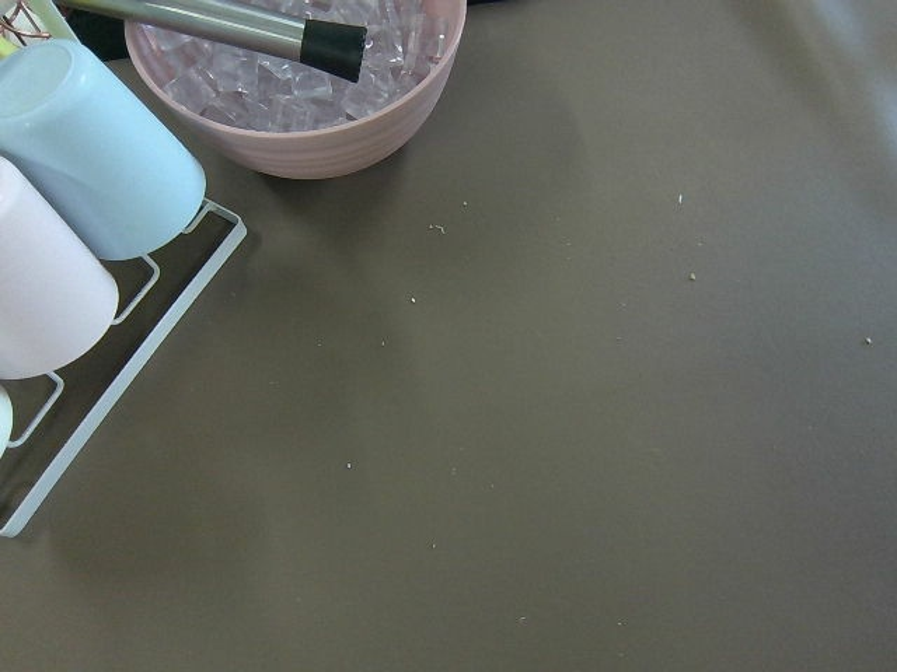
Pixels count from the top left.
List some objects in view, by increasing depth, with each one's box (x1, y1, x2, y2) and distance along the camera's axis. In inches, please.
white cup: [0, 157, 118, 379], 11.4 in
light blue cup: [0, 39, 206, 260], 11.5 in
white cup: [0, 386, 13, 456], 11.7 in
pink bowl: [125, 0, 467, 179], 14.6 in
white metal rack: [0, 199, 247, 538], 14.7 in
silver metal tube: [59, 0, 366, 81], 15.0 in

